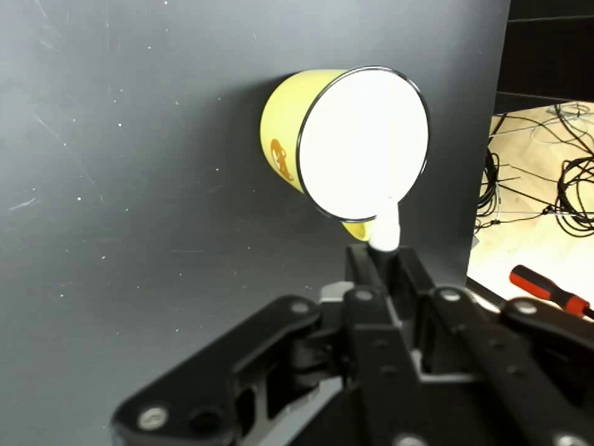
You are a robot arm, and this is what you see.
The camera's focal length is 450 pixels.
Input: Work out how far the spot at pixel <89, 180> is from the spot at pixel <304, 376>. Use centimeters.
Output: about 23.8 cm
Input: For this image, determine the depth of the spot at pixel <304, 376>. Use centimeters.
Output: about 12.2 cm
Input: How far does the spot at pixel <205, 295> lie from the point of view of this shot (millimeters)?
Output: about 364 mm
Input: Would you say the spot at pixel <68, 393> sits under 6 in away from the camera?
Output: no
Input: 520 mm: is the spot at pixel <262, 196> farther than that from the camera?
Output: no
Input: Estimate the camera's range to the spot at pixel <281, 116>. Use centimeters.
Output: about 29.2 cm
